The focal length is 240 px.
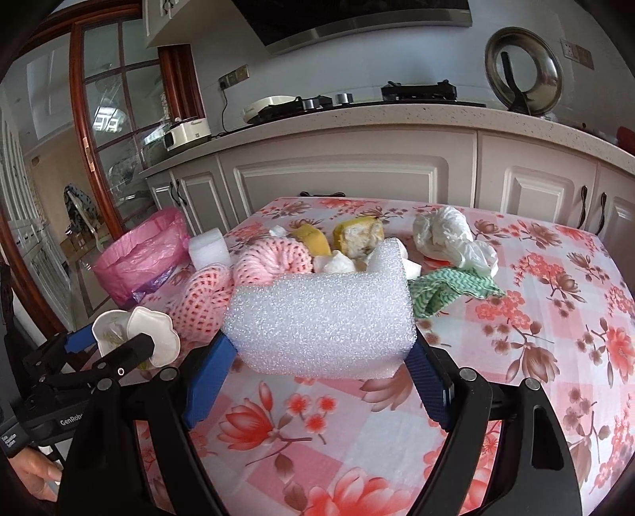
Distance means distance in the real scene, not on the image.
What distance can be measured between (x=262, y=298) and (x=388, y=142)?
460 millimetres

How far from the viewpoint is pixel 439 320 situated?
0.742 ft

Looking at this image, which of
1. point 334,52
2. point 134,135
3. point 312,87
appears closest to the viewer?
point 334,52

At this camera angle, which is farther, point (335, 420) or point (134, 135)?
point (134, 135)

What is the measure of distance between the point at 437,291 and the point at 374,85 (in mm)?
1000

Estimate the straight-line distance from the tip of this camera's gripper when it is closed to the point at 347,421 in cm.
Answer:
9.9

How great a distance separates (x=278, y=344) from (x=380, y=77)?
1.095m

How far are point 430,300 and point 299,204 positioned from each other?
421 mm

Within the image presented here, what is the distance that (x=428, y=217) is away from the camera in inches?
11.52

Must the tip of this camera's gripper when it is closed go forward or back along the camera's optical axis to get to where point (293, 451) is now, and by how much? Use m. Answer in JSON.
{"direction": "forward", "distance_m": 0.020}

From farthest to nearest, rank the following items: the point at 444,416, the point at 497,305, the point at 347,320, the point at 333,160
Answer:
1. the point at 333,160
2. the point at 497,305
3. the point at 347,320
4. the point at 444,416

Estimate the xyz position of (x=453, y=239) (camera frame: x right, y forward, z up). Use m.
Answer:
(0.154, 0.253, 0.026)

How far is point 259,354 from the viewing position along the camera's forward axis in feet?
0.347

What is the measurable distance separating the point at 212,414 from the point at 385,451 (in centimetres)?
15.6

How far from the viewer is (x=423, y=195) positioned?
481mm

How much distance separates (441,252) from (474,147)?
26.9 cm

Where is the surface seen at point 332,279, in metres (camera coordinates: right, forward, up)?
(0.006, 0.113, -0.008)

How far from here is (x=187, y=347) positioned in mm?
256

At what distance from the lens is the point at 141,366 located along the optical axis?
14.4cm

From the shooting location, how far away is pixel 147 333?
0.148 m

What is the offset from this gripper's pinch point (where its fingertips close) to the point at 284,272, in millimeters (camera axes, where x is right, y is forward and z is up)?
(-38, 132, 26)

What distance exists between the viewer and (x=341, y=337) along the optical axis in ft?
0.316

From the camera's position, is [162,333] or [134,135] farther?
[134,135]

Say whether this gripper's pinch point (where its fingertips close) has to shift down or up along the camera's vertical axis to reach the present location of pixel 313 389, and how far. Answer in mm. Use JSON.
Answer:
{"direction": "down", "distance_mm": 75}

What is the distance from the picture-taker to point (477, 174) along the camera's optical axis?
0.390 m

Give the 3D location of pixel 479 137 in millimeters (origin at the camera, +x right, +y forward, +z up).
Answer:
(300, 344, 236)

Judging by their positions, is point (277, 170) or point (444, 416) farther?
point (277, 170)
